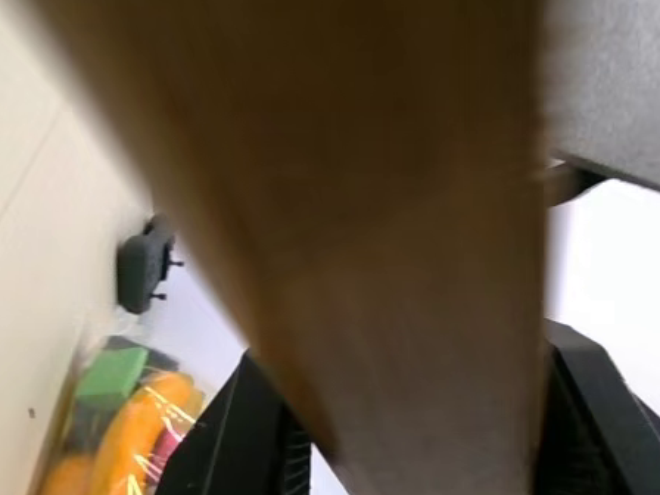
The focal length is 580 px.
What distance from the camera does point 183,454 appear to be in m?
0.07

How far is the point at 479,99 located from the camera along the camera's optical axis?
0.132 ft

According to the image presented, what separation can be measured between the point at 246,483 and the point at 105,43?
0.04 meters

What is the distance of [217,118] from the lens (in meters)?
0.04

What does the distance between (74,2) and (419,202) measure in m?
0.03

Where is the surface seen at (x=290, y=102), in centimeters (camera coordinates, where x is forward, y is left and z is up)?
(4.1, 0.3, 1.0)

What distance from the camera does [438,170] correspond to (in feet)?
0.14

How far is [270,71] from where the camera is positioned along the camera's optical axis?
4.0 centimetres

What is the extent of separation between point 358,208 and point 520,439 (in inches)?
1.41

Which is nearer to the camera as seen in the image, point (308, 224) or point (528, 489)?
point (308, 224)

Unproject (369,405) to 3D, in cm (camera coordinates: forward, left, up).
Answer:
(6.1, -0.4, -1.7)

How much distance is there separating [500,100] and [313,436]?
4.4 centimetres

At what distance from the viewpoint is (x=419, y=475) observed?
0.07m

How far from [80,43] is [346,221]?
0.02 m

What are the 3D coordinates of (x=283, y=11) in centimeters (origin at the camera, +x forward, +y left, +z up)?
(3.8, 0.3, 1.5)

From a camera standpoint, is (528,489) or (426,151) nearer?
(426,151)

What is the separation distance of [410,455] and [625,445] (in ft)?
0.08

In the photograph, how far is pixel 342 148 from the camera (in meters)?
0.04

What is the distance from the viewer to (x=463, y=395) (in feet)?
0.19

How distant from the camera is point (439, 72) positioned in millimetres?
39

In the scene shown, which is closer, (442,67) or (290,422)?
(442,67)
